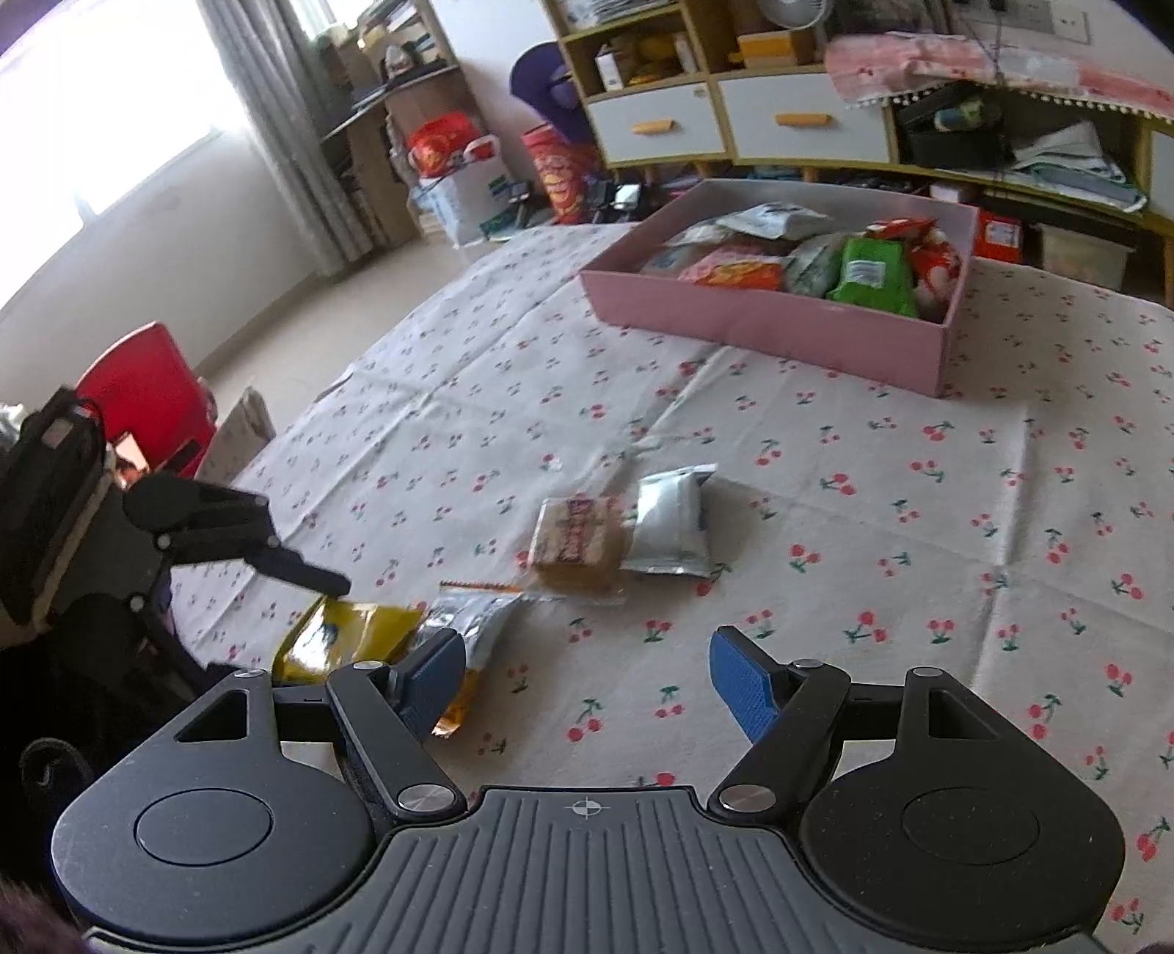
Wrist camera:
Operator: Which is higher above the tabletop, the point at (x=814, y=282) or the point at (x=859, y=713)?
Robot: The point at (x=859, y=713)
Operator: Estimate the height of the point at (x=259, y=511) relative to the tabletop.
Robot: 68mm
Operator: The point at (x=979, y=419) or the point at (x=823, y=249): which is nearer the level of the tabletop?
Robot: The point at (x=979, y=419)
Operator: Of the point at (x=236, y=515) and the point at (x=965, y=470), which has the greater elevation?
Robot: The point at (x=236, y=515)
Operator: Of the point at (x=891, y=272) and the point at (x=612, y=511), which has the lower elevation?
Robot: The point at (x=612, y=511)
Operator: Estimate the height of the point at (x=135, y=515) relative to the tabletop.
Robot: 117mm
